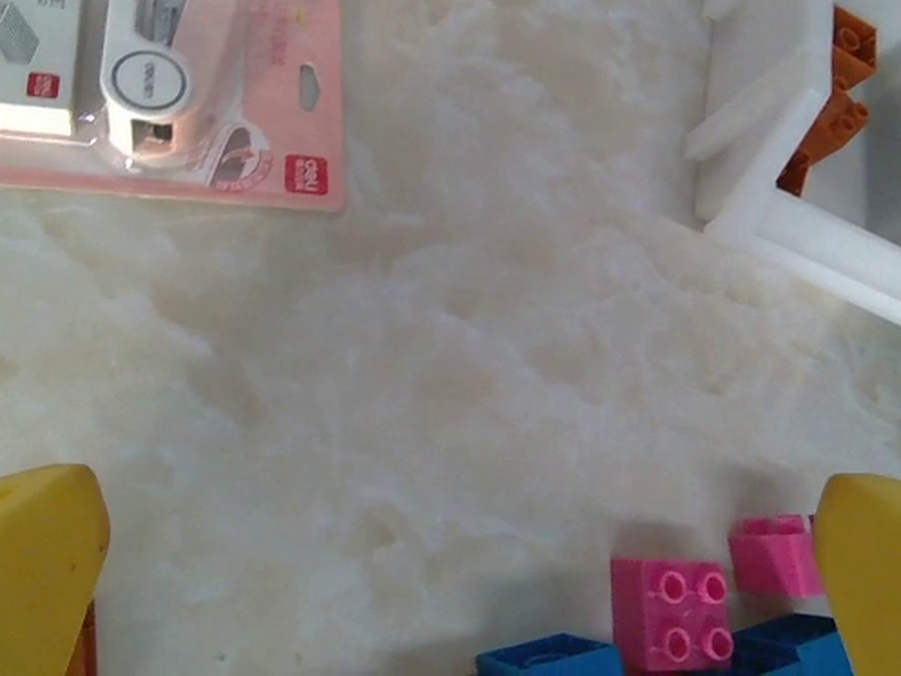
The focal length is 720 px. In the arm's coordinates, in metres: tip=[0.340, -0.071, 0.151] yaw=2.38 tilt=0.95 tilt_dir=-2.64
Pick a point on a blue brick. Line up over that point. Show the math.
Blue brick: pixel (581, 649)
Spot straight below the gripper: (276, 540)
Error right in the picture ≈ 0.091 m
Error up in the picture ≈ -0.030 m
Picture right, in the arm's axes = (cos(yaw), sin(yaw)) = (cos(2.38), sin(2.38)) = (-0.724, 0.690)
Picture up, in the arm's axes = (-sin(yaw), cos(yaw)) = (-0.690, -0.724)
Move = error right × picture right + error up × picture up = 0.091 × (-0.724, 0.690) + (-0.030) × (-0.690, -0.724) = (-0.045, 0.085) m
Goal = tip + move = (0.340, -0.071) + (-0.045, 0.085) = (0.295, 0.014) m
Distance to move = √((-0.045)² + 0.085²) = 0.096 m
Lined up already (within 0.02 m)? 0.096 ≥ 0.02, so no
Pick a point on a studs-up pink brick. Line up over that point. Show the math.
Studs-up pink brick: pixel (669, 604)
Spot straight below the gripper: (276, 540)
Error right in the picture ≈ 0.118 m
Error up in the picture ≈ -0.017 m
Picture right, in the arm's axes = (cos(yaw), sin(yaw)) = (cos(2.38), sin(2.38)) = (-0.724, 0.690)
Picture up, in the arm's axes = (-sin(yaw), cos(yaw)) = (-0.690, -0.724)
Move = error right × picture right + error up × picture up = 0.118 × (-0.724, 0.690) + (-0.017) × (-0.690, -0.724) = (-0.074, 0.094) m
Goal = tip + move = (0.340, -0.071) + (-0.074, 0.094) = (0.266, 0.023) m
Distance to move = √((-0.074)² + 0.094²) = 0.120 m
Lined up already (within 0.02 m)? 0.120 ≥ 0.02, so no
